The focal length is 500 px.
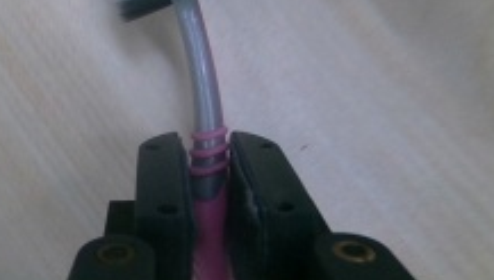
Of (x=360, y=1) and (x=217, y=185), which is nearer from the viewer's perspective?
(x=217, y=185)

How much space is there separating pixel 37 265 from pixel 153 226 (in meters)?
0.06

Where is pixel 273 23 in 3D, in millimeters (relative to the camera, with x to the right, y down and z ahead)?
(6, -29, 125)

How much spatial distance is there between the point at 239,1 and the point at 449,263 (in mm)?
82

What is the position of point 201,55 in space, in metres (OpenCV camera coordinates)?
(-0.009, -0.016, 0.093)

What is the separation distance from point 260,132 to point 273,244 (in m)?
0.05

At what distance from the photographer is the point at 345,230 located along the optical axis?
0.414ft

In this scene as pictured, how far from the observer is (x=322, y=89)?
12.6cm

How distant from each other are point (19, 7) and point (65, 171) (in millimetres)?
42

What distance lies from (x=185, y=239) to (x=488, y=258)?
0.293 feet

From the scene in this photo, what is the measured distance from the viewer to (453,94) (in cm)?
13.1

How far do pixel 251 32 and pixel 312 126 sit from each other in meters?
0.03

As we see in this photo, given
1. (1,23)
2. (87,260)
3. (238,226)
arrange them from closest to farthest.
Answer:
(87,260) < (238,226) < (1,23)

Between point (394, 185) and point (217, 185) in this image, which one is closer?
point (217, 185)

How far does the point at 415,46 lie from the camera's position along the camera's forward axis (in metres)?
0.13

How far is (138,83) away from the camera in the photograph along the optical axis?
11.9 cm

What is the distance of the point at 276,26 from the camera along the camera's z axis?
0.410ft

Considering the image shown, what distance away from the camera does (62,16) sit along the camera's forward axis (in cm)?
11.7

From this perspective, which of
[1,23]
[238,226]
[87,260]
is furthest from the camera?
[1,23]

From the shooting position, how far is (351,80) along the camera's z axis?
0.13m

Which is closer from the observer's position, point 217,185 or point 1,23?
point 217,185

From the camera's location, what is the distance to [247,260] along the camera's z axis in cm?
8.4

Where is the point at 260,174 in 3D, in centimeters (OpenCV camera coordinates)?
(0.2, 0.6, 8.5)
